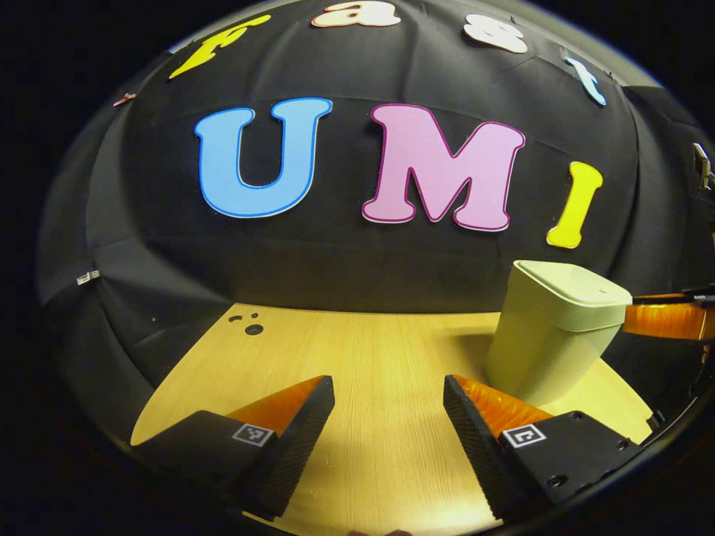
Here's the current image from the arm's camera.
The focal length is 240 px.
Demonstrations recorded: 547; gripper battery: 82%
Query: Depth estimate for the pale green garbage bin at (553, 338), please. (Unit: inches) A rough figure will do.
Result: 10 inches or so.
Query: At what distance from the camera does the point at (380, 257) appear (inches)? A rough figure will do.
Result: The camera is 22 inches from the point at (380, 257).
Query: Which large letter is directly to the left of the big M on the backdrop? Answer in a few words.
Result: The letter U
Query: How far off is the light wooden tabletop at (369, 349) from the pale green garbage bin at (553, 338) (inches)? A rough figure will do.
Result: Best guess: 15 inches.
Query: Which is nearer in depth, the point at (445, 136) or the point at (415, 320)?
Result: It looks like the point at (445, 136) is nearer.
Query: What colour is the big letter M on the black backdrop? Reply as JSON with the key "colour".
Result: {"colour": "pink"}
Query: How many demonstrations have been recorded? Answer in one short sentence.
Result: 547 demonstrations have been recorded.
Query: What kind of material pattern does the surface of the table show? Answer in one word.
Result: Woodgrain
